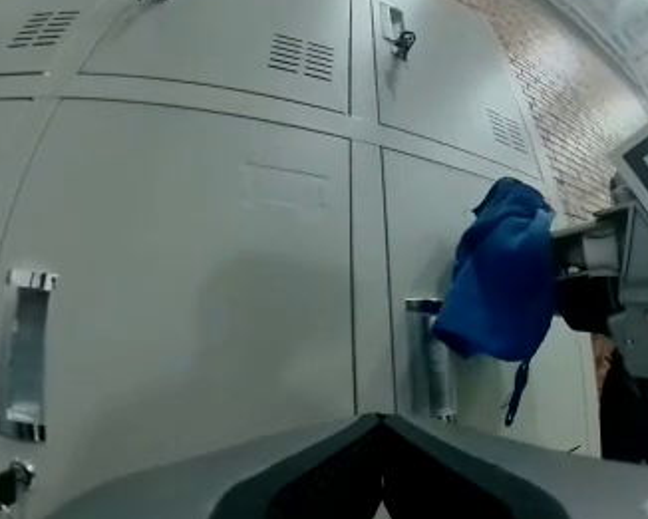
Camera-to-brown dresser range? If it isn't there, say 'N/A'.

N/A

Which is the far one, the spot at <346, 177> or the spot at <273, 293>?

the spot at <346, 177>

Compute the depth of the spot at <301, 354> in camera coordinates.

~20.0 centimeters

